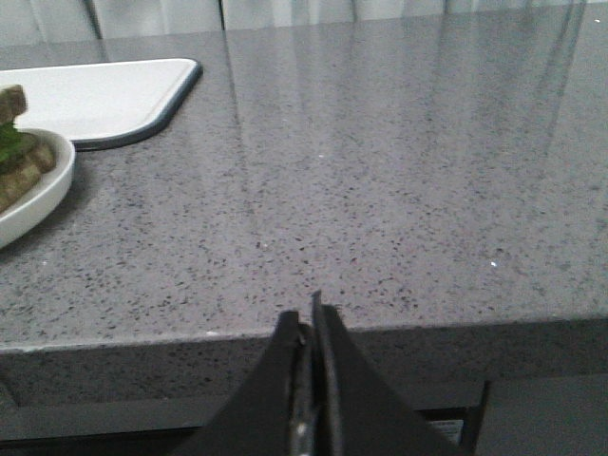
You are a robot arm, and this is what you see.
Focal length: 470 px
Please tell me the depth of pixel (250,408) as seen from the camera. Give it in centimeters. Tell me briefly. The camera sees pixel (250,408) at a depth of 7.3 centimeters.
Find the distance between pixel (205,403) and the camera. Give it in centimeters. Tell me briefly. The range from the camera to pixel (205,403) is 20.8 centimeters.
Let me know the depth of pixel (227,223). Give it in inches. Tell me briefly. In this image, the depth of pixel (227,223) is roughly 10.4 inches.
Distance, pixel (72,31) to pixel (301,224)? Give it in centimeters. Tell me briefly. Measured point to point, pixel (72,31) and pixel (301,224) are 65.0 centimeters apart.
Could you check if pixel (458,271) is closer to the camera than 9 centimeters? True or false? false
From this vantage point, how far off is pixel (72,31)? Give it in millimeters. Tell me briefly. Looking through the camera, pixel (72,31) is about 723 millimeters away.
